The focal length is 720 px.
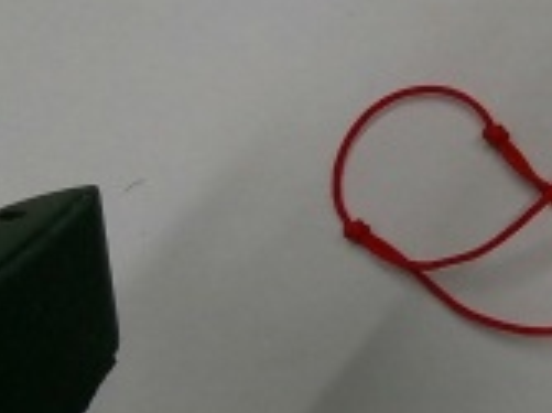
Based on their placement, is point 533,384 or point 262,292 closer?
point 533,384

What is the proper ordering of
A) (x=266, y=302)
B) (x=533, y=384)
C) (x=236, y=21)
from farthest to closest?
(x=236, y=21) > (x=266, y=302) > (x=533, y=384)

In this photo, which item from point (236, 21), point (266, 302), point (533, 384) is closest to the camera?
point (533, 384)

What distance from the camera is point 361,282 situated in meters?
0.137

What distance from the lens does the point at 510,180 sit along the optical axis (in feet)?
0.442

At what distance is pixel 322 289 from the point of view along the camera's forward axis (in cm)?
13.9

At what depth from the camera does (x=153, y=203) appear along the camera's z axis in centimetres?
15.8

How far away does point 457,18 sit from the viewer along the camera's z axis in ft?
0.493

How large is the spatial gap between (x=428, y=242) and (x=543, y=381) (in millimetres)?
33

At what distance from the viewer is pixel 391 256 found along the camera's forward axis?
0.136 metres

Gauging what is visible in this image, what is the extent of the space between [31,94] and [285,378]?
0.092 meters

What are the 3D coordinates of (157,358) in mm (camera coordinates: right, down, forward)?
(-22, 29, 145)

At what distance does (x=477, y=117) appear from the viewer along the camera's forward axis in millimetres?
141

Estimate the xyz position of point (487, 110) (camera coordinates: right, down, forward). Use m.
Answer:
(0.043, -0.019, 0.141)

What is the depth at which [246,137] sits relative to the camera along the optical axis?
0.156 metres

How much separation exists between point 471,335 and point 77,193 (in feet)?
0.236

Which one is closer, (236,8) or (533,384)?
(533,384)

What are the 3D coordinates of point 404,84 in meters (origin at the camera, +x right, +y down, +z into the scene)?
(0.027, -0.026, 0.149)

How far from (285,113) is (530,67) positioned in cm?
5.2

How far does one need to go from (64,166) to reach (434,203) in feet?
0.270

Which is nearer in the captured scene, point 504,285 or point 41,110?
point 504,285

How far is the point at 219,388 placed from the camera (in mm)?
138
